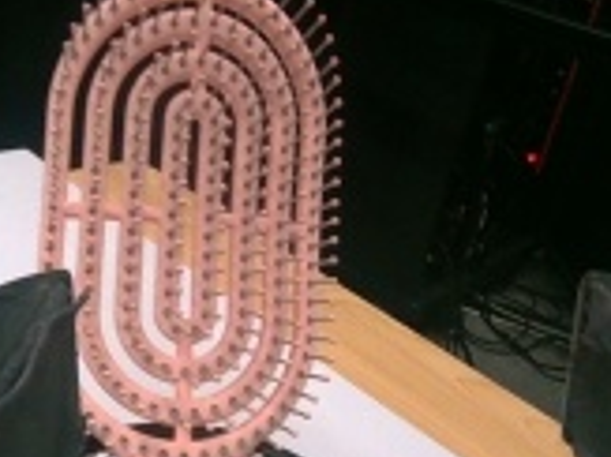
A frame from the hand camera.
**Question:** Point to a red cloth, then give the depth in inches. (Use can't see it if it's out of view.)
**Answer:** can't see it

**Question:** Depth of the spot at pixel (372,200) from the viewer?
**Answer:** 65.2 inches

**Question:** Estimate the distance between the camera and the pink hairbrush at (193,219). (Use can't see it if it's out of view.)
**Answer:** 8.0 inches

